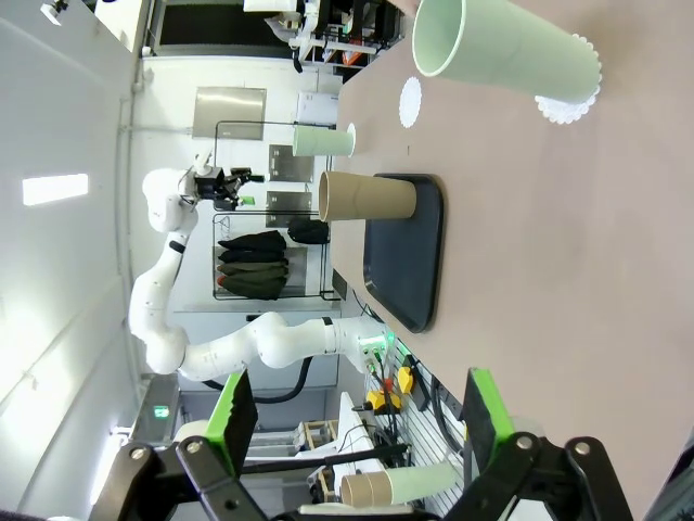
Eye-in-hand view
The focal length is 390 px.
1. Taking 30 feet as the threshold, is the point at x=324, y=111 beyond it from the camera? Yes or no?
No.
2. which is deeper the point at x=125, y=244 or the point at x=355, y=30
The point at x=125, y=244.
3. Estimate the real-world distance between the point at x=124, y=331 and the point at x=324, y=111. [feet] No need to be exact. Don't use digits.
Eleven feet.
